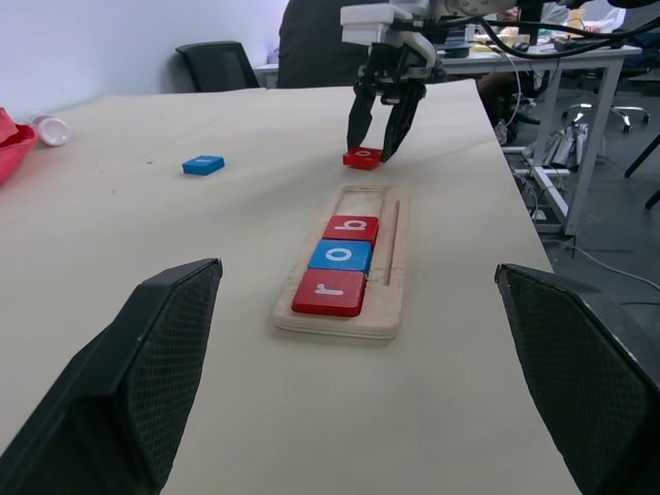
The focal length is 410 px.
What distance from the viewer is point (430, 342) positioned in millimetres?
175

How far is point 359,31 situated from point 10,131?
0.376 m

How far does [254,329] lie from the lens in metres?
0.192

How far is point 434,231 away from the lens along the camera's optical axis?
26.0cm

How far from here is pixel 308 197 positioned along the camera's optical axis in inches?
12.71

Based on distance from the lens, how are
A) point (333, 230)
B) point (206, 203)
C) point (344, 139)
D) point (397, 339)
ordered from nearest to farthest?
point (397, 339) < point (333, 230) < point (206, 203) < point (344, 139)

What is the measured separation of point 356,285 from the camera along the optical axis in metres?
0.195

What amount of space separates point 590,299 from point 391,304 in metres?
0.119

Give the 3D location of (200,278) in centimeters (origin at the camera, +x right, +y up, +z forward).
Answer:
(-2.8, -0.6, 8.7)

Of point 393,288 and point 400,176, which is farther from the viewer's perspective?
point 400,176

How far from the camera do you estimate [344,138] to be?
1.486ft

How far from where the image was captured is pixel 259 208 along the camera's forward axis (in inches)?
12.16

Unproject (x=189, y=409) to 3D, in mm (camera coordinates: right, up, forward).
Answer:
(-28, -32, 80)

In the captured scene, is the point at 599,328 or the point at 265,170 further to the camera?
the point at 265,170

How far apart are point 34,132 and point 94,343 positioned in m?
0.496

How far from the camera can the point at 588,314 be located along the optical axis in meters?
0.068

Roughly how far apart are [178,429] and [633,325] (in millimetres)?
81

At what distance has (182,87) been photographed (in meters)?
1.025

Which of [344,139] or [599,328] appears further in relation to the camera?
[344,139]

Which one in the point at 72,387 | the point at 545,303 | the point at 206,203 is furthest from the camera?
the point at 206,203

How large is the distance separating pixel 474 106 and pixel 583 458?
54.7cm

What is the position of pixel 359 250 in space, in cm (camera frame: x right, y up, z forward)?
(1.6, 0.0, 22.4)

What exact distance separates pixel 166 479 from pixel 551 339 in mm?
75
